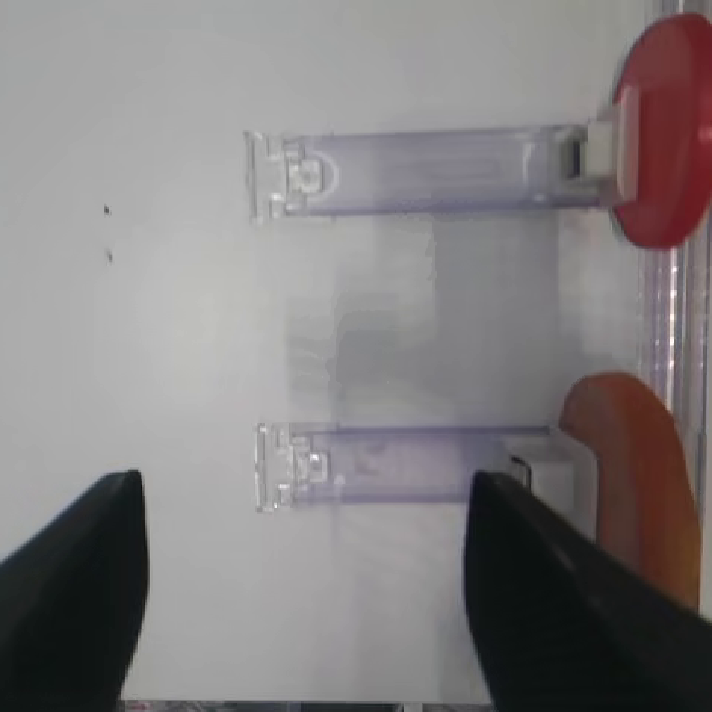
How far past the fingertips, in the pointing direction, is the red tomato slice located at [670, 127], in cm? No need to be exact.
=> Looks like 15 centimetres.
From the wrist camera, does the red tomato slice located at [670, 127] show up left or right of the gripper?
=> I'd say right.
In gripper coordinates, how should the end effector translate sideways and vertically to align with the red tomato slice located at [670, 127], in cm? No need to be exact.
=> Go 13 centimetres to the right and 4 centimetres up.
